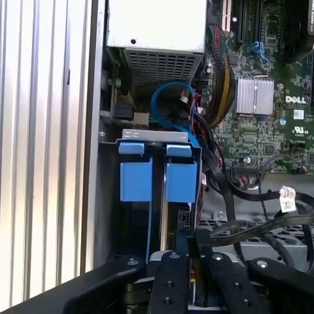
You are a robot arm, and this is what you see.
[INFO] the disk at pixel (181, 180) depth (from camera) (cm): 17
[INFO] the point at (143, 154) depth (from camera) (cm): 17
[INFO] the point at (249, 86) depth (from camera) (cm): 30
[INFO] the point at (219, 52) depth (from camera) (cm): 23
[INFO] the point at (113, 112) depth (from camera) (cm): 19
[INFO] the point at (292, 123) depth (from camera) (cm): 31
